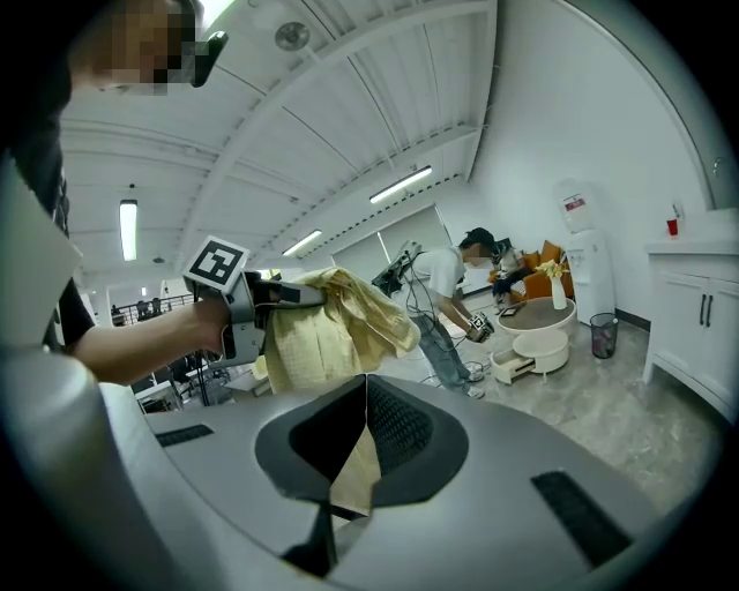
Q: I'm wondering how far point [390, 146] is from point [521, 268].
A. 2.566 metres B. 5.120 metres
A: A
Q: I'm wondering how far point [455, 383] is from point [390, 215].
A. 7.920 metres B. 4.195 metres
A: B
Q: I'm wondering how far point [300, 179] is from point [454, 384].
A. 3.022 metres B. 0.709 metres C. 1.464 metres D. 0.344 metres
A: A
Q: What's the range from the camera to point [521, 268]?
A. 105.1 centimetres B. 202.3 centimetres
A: B
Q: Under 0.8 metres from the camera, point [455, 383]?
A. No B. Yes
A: A
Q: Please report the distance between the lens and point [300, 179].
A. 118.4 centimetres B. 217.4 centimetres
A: B
